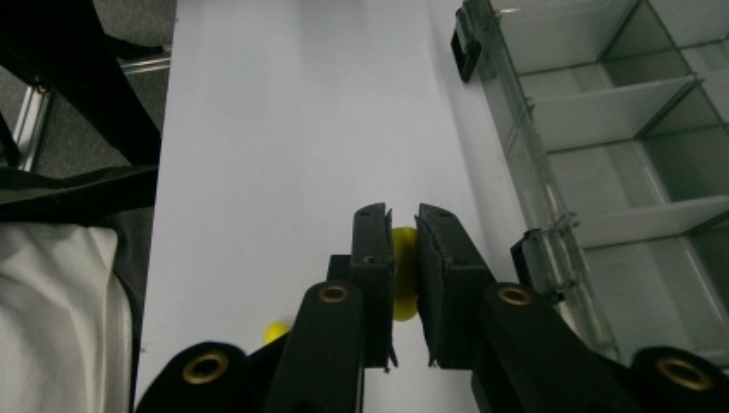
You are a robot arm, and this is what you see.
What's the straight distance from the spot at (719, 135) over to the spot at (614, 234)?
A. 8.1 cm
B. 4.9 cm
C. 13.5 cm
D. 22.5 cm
B
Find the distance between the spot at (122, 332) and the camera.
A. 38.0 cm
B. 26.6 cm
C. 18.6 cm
B
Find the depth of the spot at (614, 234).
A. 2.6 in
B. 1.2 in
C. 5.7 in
C
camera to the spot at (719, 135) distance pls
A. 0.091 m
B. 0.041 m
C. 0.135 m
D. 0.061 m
C
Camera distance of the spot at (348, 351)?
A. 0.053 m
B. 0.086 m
A
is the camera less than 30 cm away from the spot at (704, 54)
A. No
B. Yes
B
